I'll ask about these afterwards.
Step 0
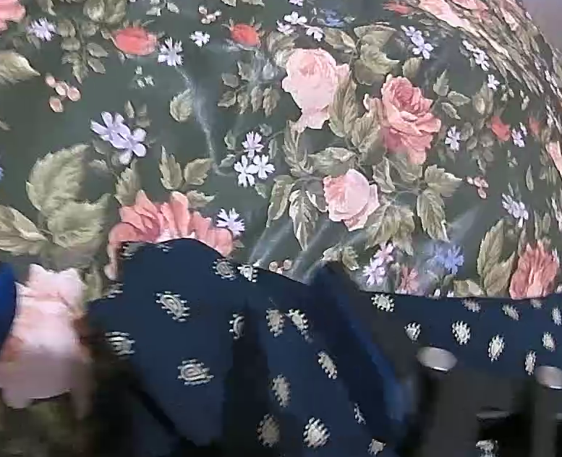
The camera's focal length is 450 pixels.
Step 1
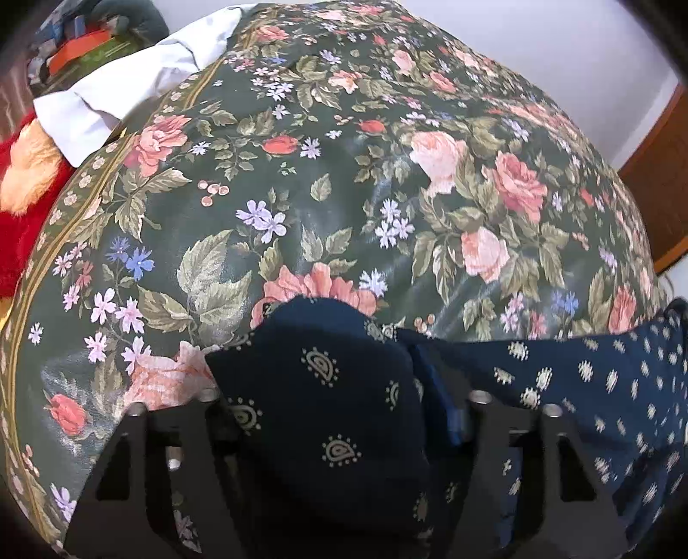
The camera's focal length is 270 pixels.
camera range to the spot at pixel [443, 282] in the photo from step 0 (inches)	10.1
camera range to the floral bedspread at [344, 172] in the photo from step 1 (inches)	6.2
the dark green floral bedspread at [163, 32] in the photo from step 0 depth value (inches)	8.9
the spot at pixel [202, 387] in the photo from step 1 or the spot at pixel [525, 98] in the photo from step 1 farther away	spot at pixel [525, 98] in the photo from step 1
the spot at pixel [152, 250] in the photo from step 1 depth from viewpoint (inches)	3.9
